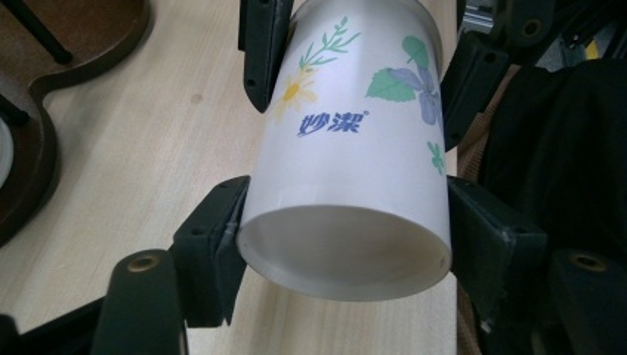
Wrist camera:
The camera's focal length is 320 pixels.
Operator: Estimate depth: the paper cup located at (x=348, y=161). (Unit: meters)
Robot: 0.061m
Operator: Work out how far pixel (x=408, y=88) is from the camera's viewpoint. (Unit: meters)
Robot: 0.074m
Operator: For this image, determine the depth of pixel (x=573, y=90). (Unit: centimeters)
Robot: 24.3cm
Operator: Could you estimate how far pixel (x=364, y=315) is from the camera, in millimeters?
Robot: 146mm
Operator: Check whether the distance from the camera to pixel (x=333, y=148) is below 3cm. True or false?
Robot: false
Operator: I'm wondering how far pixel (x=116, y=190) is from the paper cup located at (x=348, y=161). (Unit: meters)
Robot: 0.135m
